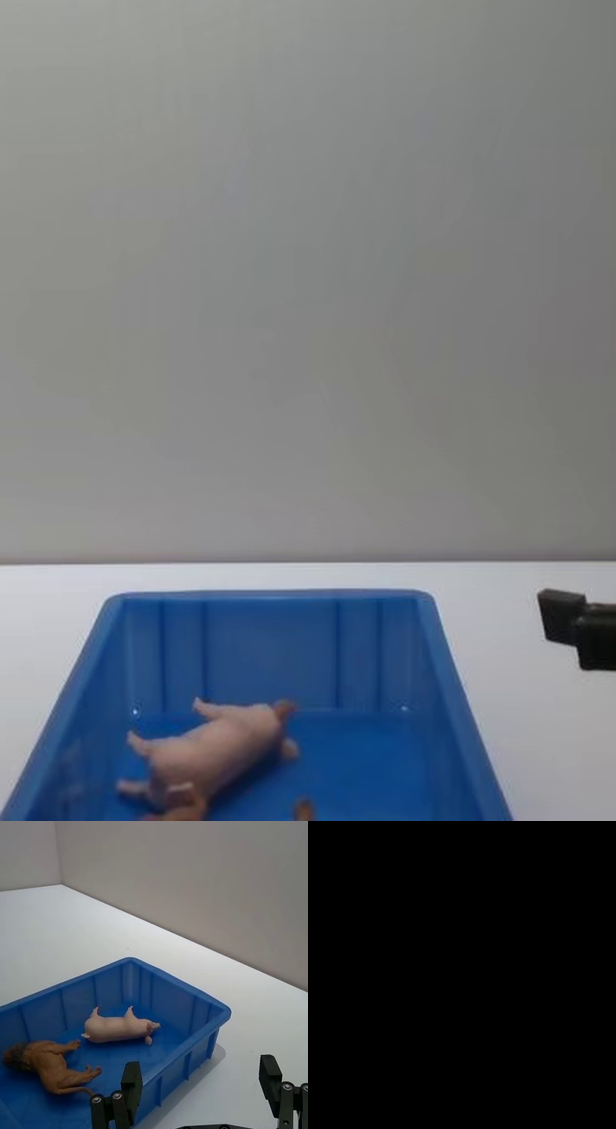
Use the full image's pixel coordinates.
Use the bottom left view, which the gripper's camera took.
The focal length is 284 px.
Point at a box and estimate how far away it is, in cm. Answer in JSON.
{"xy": [180, 1002], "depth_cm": 38.1}
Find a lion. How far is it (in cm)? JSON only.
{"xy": [50, 1066], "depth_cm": 28.2}
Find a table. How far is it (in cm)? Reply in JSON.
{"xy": [201, 1083], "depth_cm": 33.3}
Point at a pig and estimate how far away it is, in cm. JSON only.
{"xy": [122, 1027], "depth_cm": 35.7}
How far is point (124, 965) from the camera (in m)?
0.404
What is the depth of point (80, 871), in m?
0.823
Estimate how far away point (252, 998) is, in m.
0.498
